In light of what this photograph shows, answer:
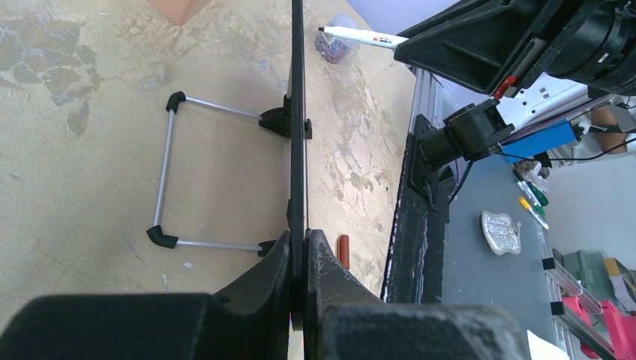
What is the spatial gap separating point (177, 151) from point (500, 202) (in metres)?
0.747

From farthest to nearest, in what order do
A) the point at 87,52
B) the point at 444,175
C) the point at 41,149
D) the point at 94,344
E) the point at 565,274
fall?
the point at 565,274, the point at 444,175, the point at 87,52, the point at 41,149, the point at 94,344

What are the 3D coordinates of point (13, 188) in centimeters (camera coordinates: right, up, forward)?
(-21.7, -0.4, 22.3)

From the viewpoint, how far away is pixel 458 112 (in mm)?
530

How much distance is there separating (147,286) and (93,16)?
0.857 feet

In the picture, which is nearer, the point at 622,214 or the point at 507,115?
the point at 507,115

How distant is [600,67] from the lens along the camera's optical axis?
0.238 m

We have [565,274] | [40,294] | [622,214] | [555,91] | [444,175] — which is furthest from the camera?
[622,214]

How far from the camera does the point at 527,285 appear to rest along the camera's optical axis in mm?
708

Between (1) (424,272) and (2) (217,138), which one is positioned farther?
(1) (424,272)

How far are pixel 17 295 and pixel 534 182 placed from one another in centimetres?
114.9

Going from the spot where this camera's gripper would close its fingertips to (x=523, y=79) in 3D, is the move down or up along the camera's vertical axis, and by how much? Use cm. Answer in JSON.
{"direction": "up", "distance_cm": 10.3}

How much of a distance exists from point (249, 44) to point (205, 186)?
221 millimetres

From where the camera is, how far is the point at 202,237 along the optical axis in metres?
0.296

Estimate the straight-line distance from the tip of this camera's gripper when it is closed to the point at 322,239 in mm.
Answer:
22

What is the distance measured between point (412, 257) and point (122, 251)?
36.9cm

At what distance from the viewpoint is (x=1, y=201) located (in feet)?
0.712

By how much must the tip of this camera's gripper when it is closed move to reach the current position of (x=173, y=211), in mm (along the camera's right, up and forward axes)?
(-126, 0, 140)

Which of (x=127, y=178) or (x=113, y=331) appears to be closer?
(x=113, y=331)

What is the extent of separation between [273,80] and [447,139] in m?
0.312

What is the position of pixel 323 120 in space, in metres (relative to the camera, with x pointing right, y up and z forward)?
(0.001, 0.092, 0.471)

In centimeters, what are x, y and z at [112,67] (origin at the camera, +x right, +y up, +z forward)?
(-19.8, 10.9, 30.0)

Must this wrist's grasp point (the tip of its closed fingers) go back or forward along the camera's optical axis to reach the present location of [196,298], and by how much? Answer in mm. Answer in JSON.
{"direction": "back", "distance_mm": 114}

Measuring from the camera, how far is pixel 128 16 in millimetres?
330

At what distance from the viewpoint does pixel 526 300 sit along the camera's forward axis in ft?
2.204

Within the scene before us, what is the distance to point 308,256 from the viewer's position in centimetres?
10.9

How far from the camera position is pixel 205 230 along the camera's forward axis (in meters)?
0.299
